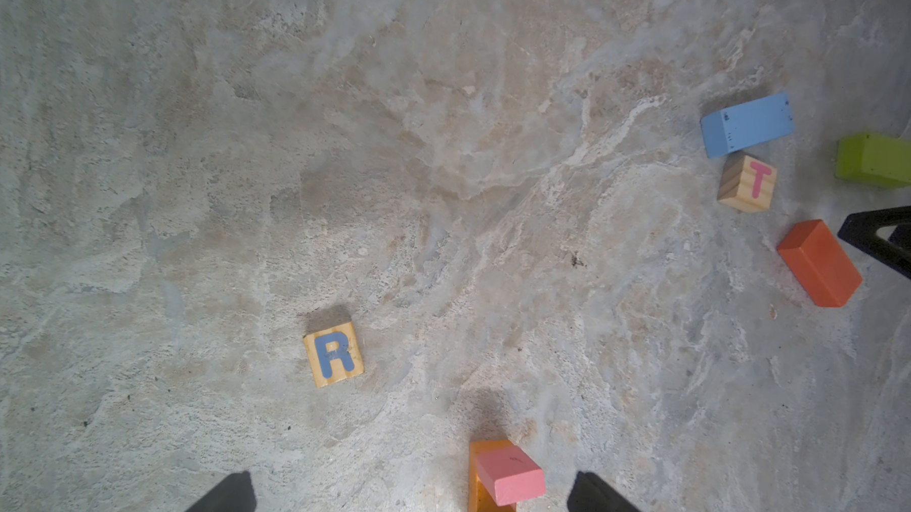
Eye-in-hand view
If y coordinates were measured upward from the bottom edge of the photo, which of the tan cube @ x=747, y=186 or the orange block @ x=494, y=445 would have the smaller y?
the orange block
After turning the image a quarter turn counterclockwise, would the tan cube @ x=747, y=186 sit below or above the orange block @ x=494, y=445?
above
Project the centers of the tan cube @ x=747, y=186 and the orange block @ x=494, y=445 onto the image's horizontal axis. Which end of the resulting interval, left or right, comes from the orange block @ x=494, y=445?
left
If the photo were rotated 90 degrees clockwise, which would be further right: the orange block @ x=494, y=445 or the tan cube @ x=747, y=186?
the tan cube
